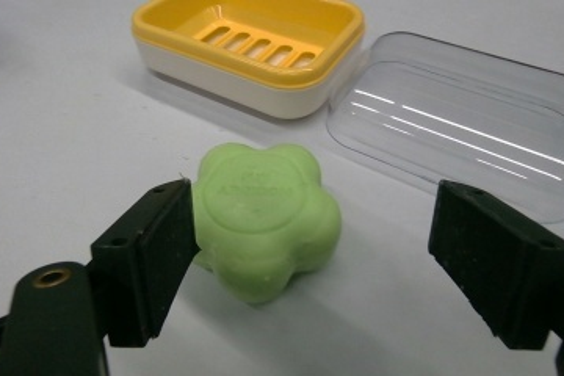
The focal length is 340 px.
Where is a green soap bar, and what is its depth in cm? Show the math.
Position in the image: (265, 212)
Edge pixels: (267, 149), (267, 300)
Apparent span = 300 - 149 = 151 px
Real span: about 5.8 cm
Depth = focal length * real span / apparent span = 340 * 5.8 / 151 = 13.1 cm
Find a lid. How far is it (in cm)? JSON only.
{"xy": [455, 113], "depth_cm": 20.3}
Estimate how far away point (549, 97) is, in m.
0.212
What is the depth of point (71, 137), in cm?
19.3
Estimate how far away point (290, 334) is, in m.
0.128
